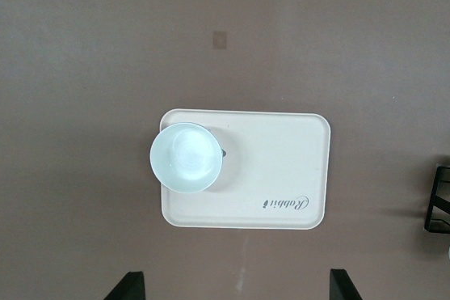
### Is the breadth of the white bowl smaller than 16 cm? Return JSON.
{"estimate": true}

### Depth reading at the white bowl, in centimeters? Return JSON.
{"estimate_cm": 55.5}

